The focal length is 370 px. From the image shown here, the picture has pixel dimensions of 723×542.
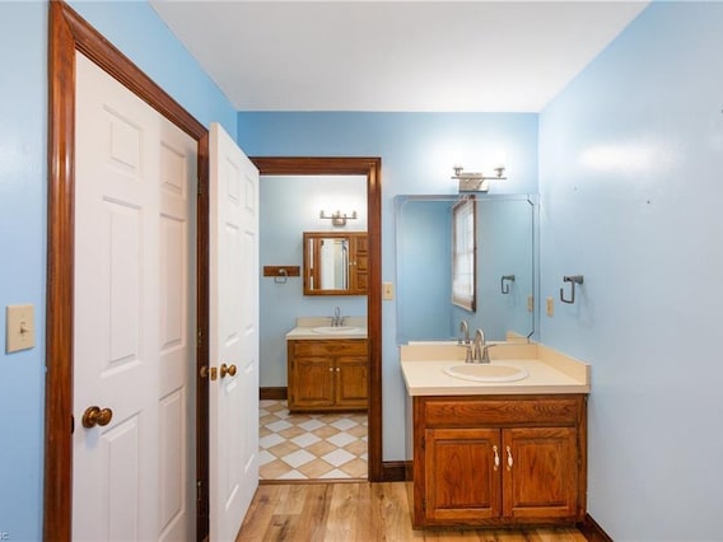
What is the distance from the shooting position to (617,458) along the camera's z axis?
5.05 ft

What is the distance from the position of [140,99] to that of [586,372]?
87.1 inches

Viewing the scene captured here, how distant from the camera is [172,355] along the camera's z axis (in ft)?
5.07

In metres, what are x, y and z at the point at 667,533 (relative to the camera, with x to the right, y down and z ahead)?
(1.10, 0.94, 1.28)

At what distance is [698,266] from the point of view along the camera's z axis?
1.14m

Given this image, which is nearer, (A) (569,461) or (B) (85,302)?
(B) (85,302)

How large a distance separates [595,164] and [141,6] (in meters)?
1.96

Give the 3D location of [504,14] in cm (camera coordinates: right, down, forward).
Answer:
(55, -99, 139)

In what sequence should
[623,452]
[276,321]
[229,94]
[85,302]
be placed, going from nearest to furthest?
[85,302] < [623,452] < [229,94] < [276,321]

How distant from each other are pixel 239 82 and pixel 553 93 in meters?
1.71

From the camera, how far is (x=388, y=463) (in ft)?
7.46

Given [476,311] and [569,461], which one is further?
[476,311]

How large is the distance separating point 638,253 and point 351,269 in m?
2.66

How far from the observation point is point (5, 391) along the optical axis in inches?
33.4

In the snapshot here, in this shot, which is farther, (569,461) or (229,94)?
(229,94)

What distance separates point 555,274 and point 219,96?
2.13m

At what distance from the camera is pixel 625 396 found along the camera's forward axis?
1.49m

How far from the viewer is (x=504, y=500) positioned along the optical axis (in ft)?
5.75

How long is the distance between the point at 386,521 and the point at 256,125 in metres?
2.40

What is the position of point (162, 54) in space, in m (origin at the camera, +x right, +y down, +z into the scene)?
(-0.78, -0.86, 1.47)

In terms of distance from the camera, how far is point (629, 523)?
1.47 metres

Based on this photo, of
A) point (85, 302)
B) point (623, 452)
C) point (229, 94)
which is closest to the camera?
point (85, 302)

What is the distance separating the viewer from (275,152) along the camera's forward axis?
91.6 inches
